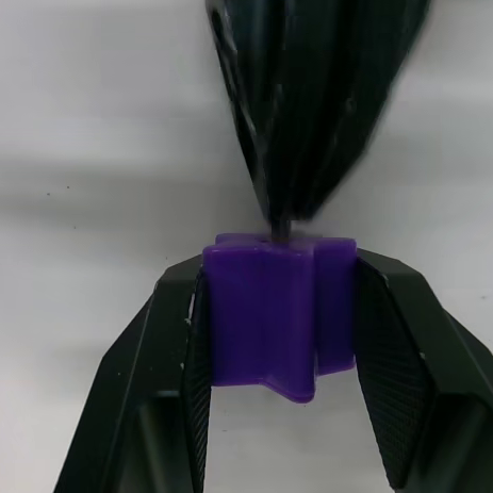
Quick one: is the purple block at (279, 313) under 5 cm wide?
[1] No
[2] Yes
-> [2]
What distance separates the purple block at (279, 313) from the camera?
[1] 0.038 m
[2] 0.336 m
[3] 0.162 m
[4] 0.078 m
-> [4]
